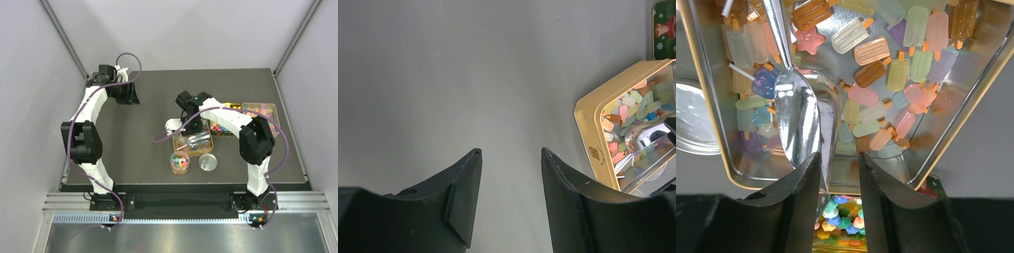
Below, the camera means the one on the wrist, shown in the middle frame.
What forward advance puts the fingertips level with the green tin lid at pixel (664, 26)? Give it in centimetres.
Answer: approx. 27.6 centimetres
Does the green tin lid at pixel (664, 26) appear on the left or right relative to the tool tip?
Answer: right
